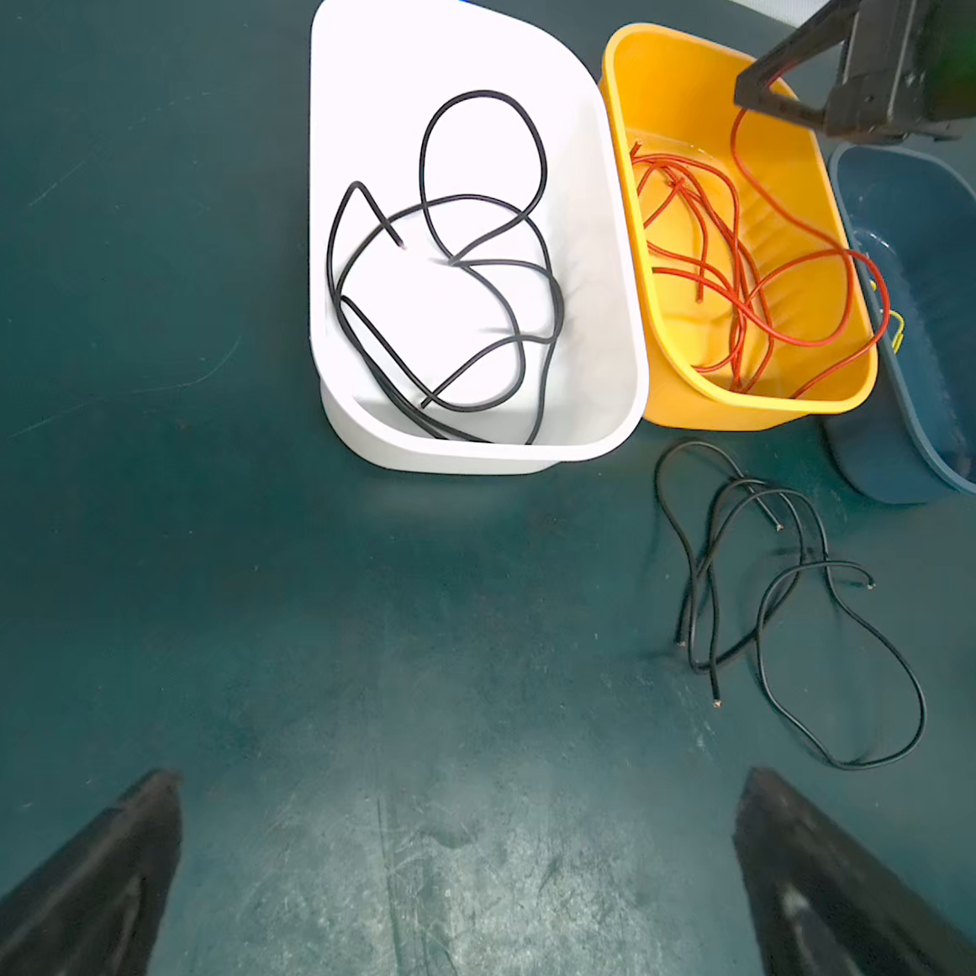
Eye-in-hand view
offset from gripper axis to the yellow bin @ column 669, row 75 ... 15 centimeters to the right / 15 centimeters up
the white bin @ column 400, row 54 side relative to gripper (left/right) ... left
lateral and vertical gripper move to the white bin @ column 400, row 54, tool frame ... 3 centimeters to the left / 15 centimeters up
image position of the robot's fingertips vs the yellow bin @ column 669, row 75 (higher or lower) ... lower
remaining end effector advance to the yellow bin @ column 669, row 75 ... 39 centimeters
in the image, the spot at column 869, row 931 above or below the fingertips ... below
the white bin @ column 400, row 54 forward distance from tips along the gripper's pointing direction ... 33 centimeters
